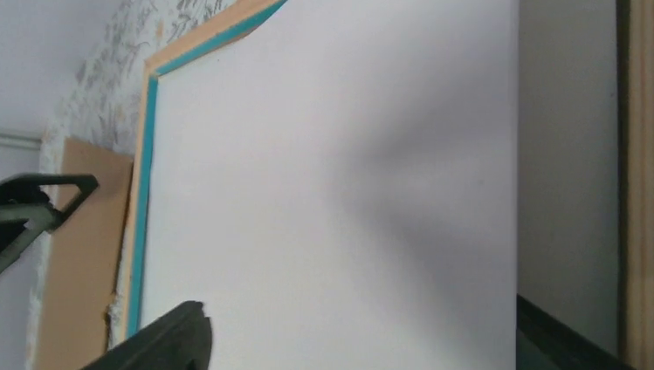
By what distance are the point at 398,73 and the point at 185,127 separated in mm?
179

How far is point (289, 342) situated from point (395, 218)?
8.2 centimetres

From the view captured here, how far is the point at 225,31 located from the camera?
8.92 inches

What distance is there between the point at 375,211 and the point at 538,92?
67 millimetres

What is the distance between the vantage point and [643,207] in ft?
0.27

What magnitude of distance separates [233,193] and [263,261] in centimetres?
4.7

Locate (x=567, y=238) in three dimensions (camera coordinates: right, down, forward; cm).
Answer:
(7.0, 1.6, 10.8)

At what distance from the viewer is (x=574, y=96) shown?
0.359 feet

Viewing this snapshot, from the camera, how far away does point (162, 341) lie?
2.93 inches

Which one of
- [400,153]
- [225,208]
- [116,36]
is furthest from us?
[116,36]

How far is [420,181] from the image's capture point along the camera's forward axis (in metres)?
0.13

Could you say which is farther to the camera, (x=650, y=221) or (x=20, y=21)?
(x=20, y=21)

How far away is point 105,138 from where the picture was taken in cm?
44.8

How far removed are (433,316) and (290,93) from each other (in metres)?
0.12

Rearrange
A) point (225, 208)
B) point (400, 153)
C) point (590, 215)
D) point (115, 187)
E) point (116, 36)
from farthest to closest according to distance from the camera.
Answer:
point (116, 36) > point (115, 187) > point (225, 208) > point (400, 153) > point (590, 215)

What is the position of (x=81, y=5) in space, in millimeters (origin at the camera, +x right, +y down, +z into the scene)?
(-295, -215, 452)

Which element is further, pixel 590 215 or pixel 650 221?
pixel 590 215

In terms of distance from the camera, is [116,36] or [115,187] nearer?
[115,187]

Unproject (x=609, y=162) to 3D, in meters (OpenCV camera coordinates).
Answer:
(0.078, -0.006, 0.102)

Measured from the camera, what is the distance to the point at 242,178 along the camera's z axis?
0.687 ft

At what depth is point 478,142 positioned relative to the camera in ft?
0.38

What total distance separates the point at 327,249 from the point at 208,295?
0.358 feet

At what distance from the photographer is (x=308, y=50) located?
0.588 ft
